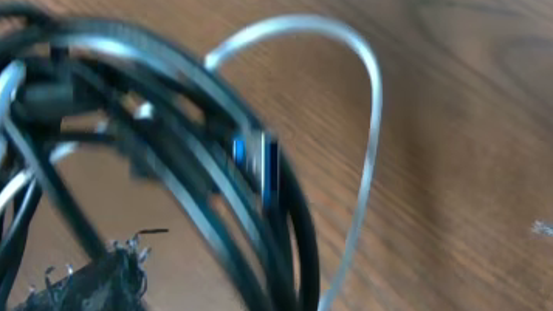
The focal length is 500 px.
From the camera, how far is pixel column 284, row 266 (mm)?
96 mm.
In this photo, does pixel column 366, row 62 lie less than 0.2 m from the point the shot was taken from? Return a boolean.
False
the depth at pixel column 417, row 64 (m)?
0.410 m.
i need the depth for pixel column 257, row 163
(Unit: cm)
10.0 cm.
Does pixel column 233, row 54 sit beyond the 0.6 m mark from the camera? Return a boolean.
False
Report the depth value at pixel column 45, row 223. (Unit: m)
0.447 m.
